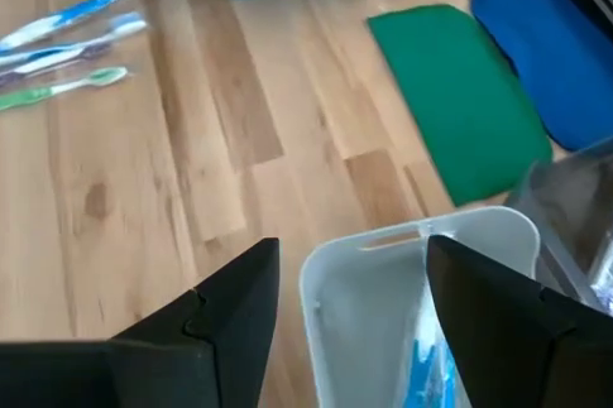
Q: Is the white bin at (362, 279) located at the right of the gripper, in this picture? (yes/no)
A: Yes
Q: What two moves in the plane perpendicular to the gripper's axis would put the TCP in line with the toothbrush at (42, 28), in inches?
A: Go 11 in to the left and 2 in up.
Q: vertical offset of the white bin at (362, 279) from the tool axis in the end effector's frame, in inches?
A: For the arm to point straight at the white bin at (362, 279), its up/down shift in the gripper frame is 5 in down.
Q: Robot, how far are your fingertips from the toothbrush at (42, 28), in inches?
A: 16 in, roughly.
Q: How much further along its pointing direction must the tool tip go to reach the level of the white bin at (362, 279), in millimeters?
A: 155 mm.
